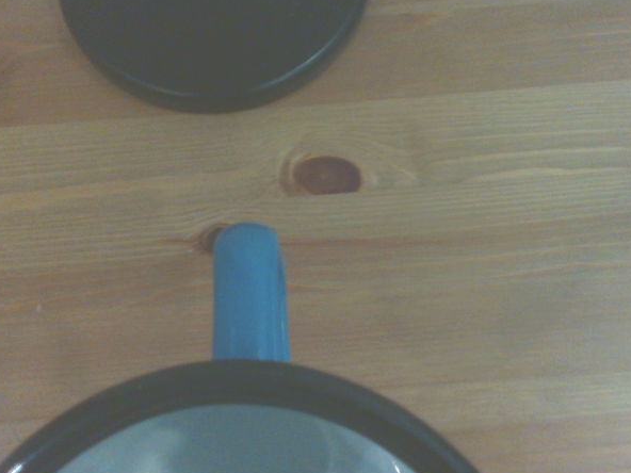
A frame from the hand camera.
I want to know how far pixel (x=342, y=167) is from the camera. 30.5 cm, roughly.
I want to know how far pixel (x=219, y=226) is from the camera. 29.7 cm, roughly.
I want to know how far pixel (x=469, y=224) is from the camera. 29.8 cm, roughly.
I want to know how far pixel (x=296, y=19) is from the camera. 30.9 cm, roughly.
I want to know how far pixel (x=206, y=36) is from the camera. 30.7 cm, roughly.
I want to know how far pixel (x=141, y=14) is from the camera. 31.0 cm, roughly.
